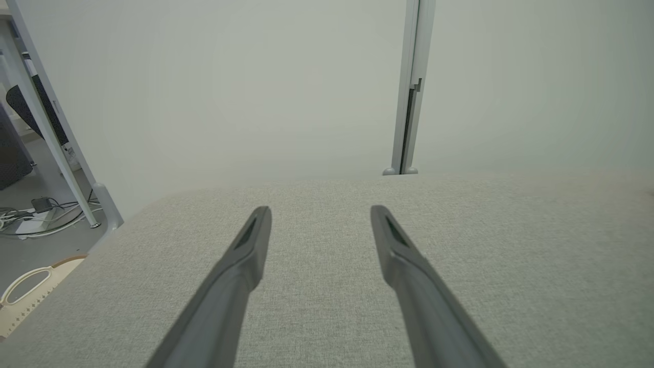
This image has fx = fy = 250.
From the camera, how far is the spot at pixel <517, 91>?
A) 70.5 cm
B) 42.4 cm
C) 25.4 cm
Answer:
A
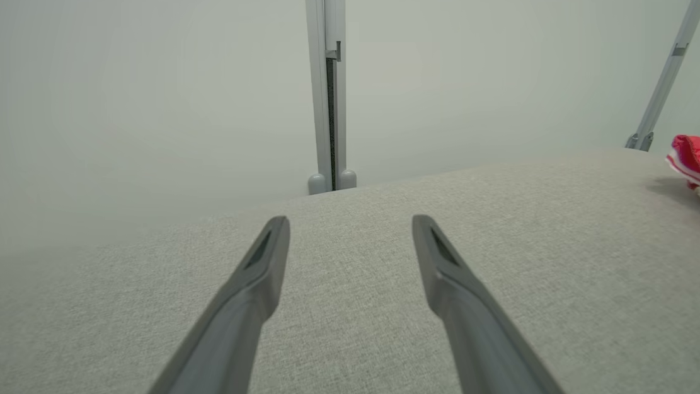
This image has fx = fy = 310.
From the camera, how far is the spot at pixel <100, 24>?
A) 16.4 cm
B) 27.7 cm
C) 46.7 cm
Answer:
C
